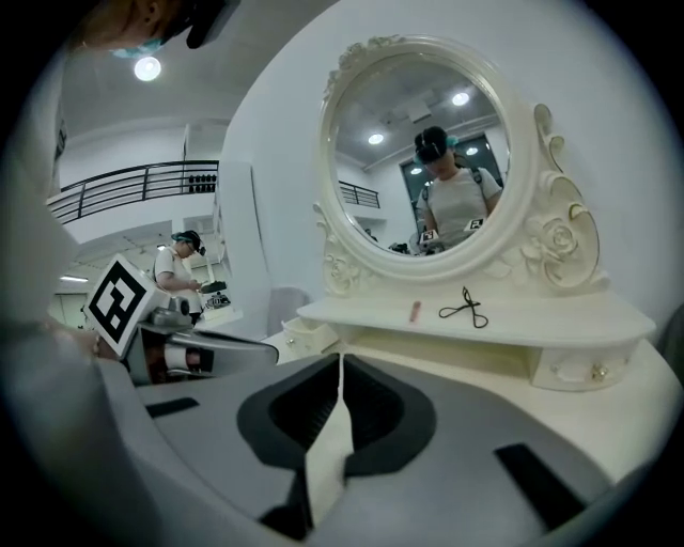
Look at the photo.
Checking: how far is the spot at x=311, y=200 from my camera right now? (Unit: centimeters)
59.0 cm.
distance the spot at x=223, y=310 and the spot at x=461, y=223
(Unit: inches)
60.7 in.
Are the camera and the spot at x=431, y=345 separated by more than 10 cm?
Yes.
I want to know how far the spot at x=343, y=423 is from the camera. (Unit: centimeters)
17.6 cm.
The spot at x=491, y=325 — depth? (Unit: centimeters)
16.7 cm.
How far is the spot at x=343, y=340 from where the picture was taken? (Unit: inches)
15.6 in.
